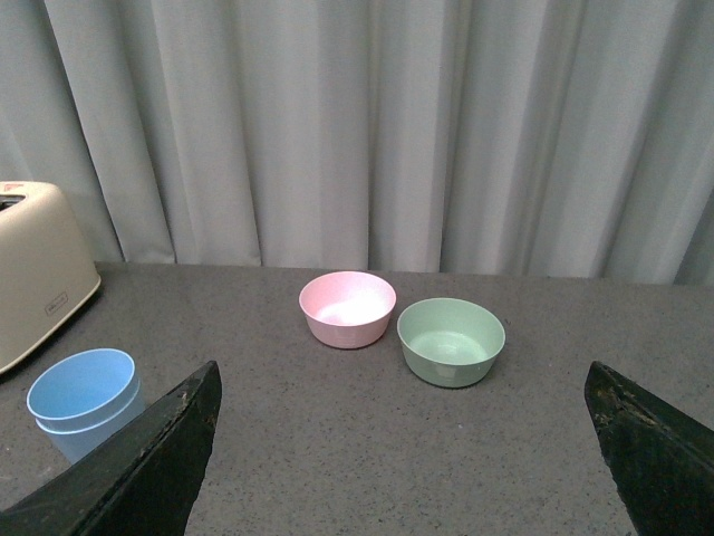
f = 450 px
How far are the tips of the gripper jaws from the blue cups at (85, 400)?
1. 625 mm
2. 385 mm
2
